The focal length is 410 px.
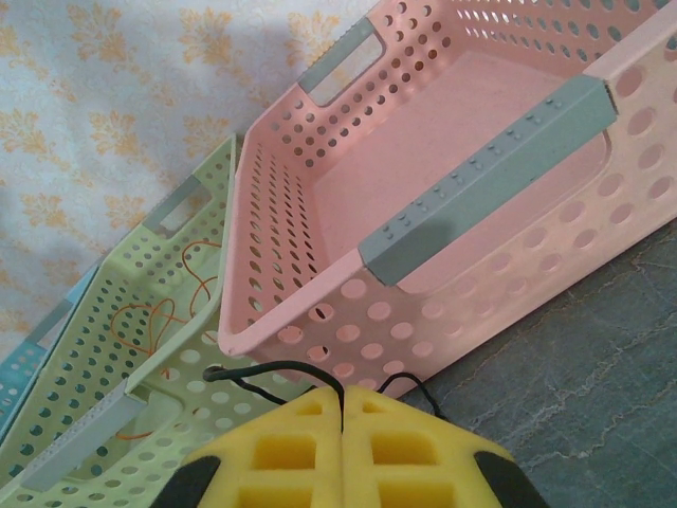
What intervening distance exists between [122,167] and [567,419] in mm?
459

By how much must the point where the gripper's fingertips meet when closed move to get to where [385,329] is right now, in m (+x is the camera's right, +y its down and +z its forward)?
(0.016, -0.006, 0.060)

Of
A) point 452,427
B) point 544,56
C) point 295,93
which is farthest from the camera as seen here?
point 295,93

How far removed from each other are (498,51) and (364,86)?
114 millimetres

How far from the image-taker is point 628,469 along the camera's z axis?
0.394 feet

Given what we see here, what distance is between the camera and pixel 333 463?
6.2cm

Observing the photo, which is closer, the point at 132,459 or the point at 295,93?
the point at 132,459

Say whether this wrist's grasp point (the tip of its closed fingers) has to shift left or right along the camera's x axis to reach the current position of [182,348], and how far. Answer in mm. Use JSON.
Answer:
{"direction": "left", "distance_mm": 72}

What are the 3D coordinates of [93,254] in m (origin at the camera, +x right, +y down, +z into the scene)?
(-0.311, 0.005, 0.512)

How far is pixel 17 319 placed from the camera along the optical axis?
1.902 feet

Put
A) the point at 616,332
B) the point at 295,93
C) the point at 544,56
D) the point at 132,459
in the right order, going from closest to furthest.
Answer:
the point at 616,332, the point at 132,459, the point at 544,56, the point at 295,93

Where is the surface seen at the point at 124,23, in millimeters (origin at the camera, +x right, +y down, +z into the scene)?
(-191, -198, 357)

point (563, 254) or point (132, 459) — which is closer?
point (563, 254)

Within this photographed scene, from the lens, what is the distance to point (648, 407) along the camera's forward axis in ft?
0.41

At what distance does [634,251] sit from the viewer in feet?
0.52

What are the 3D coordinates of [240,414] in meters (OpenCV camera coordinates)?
(-0.056, 0.090, 0.226)

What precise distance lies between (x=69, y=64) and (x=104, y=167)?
105mm

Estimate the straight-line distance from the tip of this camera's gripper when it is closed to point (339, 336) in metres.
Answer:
0.06

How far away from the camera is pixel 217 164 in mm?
424

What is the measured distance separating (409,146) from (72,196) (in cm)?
38.2

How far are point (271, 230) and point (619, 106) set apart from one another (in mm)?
190

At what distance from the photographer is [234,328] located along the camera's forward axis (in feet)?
0.51

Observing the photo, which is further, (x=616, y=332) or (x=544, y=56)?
(x=544, y=56)

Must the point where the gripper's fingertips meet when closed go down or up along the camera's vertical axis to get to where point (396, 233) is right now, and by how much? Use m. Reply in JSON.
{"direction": "up", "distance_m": 0.040}

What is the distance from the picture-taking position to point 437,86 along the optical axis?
14.09 inches

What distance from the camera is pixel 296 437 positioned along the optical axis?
0.07 meters

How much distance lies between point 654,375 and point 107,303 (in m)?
0.43
